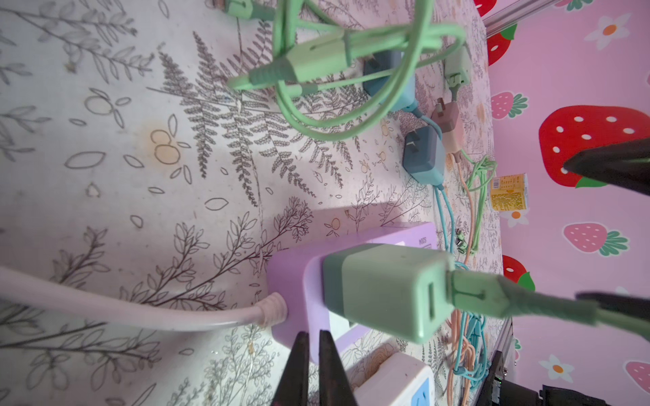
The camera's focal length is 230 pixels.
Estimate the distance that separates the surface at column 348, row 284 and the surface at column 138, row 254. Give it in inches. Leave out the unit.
3.3

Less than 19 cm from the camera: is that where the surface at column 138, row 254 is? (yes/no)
yes

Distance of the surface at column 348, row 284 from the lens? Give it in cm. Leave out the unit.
9.5

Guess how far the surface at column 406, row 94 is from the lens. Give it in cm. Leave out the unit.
19.4

